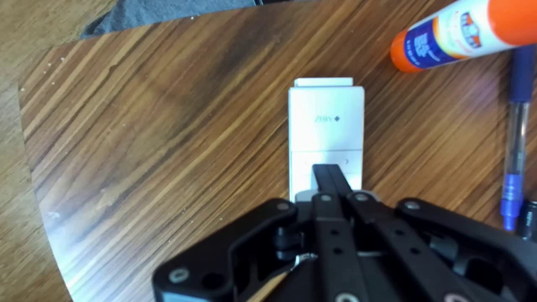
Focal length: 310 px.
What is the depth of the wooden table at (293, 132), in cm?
19.4
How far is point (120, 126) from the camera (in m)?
0.186
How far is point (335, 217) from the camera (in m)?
0.107
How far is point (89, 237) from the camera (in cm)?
19.4
